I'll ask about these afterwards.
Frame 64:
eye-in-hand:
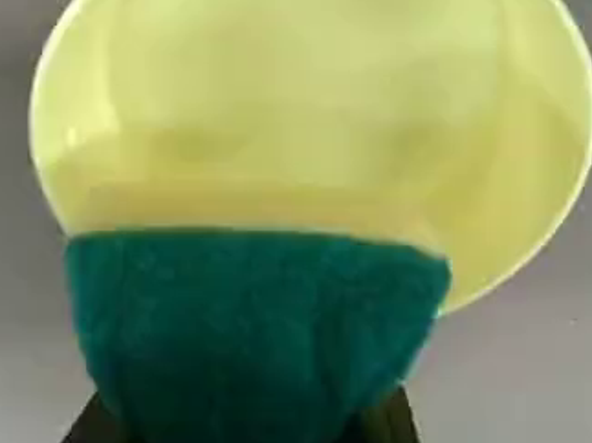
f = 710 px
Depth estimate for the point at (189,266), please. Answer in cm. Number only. 11.8
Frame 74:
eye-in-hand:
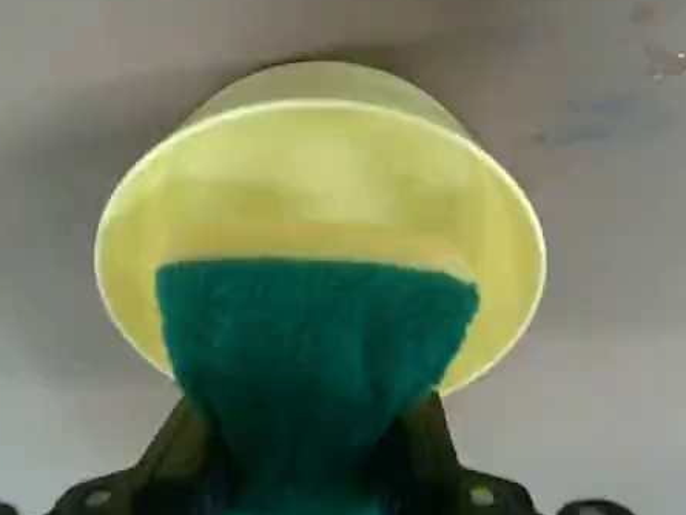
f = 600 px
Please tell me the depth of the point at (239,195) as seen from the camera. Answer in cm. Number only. 18.4
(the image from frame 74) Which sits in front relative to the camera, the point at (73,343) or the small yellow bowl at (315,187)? small yellow bowl at (315,187)
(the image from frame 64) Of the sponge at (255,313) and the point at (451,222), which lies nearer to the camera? sponge at (255,313)
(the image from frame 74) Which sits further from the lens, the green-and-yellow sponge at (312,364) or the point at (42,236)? point at (42,236)
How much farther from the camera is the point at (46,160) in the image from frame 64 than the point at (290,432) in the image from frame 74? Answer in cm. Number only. 2.7
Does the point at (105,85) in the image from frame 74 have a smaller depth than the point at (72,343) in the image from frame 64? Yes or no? yes
